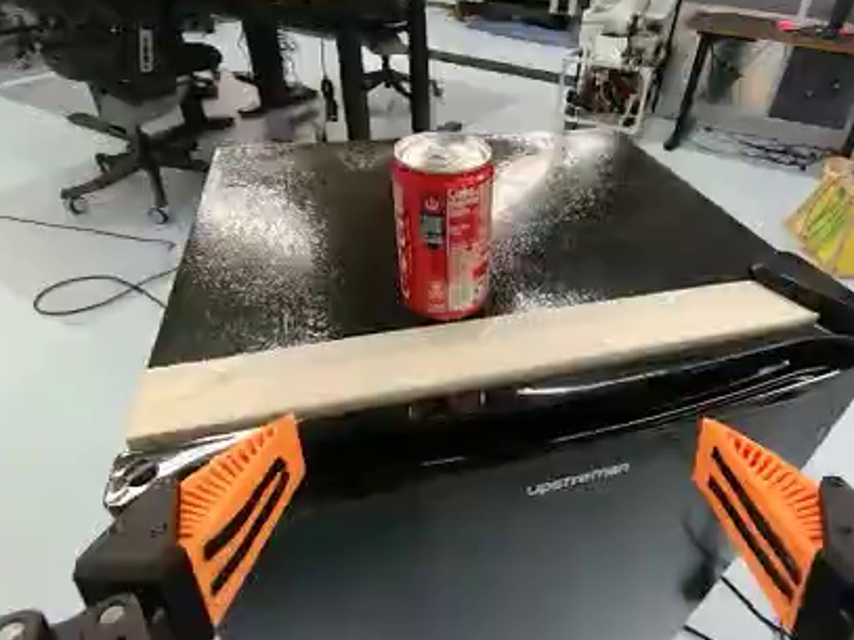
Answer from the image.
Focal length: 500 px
**Question:** Straight-line distance, the small black fridge at pixel (481,609) to the pale strip at pixel (481,364) in centimetres?
**Answer:** 23.2

**Question:** Looking at the picture, what's the actual width of the red drink can at pixel (441,231) in centimetres?
**Answer:** 5.7

**Question:** how long is the thing, the red drink can at pixel (441,231)
In centimetres, please.
**Answer:** 11.6

**Question:** Camera distance of the pale strip at pixel (481,364) in centimetres?
**Answer:** 30.1

